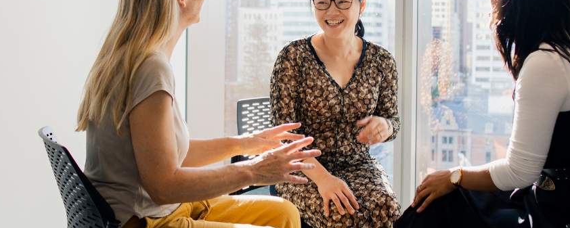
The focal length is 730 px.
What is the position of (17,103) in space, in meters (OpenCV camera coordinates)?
(-0.95, -0.04, 2.58)

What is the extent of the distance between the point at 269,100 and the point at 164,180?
1531 millimetres

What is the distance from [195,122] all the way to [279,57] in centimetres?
123

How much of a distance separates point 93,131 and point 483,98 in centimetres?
241

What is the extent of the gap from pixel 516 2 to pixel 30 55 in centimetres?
170

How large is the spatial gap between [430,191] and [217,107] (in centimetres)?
213

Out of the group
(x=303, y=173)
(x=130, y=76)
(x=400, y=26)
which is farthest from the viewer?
(x=400, y=26)

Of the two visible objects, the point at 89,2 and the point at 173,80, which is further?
the point at 89,2

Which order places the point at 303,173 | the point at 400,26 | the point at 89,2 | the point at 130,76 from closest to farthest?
the point at 130,76, the point at 303,173, the point at 89,2, the point at 400,26

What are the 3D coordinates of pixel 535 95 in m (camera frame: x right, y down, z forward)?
(0.59, -0.04, 1.75)

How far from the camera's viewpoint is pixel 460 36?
366 centimetres

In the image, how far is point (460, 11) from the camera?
367 centimetres

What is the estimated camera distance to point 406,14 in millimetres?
3651

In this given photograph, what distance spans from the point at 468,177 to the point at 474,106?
5.96 ft

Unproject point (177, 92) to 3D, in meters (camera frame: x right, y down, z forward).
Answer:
(-0.57, -0.11, 3.84)

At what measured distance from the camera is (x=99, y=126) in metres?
1.69

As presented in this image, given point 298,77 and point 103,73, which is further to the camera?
point 298,77

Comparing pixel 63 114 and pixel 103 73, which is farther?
pixel 63 114

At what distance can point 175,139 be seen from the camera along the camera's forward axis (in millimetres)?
1682

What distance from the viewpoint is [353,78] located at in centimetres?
275

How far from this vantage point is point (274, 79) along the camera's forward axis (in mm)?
2730

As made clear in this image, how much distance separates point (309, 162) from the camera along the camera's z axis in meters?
2.59

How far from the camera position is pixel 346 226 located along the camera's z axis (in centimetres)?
244
